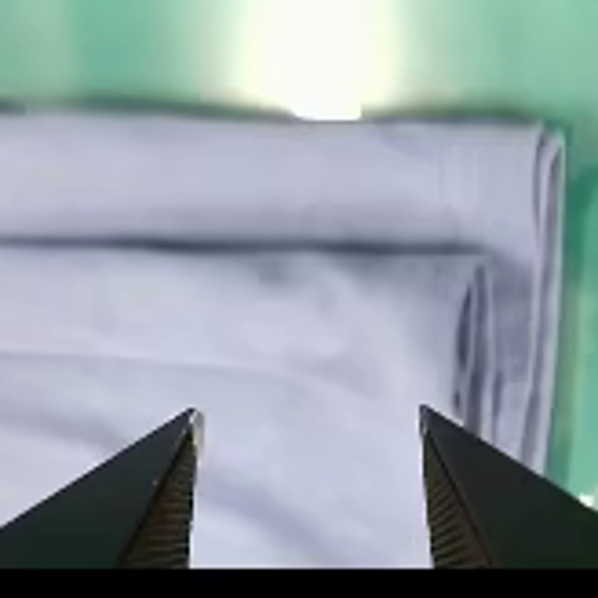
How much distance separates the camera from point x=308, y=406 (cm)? 27.4 cm
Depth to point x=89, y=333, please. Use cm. 29.7 cm
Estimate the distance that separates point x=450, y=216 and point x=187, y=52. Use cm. 9.6 cm
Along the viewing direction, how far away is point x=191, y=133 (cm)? 26.1 cm
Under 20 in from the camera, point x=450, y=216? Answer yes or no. yes
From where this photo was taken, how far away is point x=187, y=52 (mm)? 260 mm
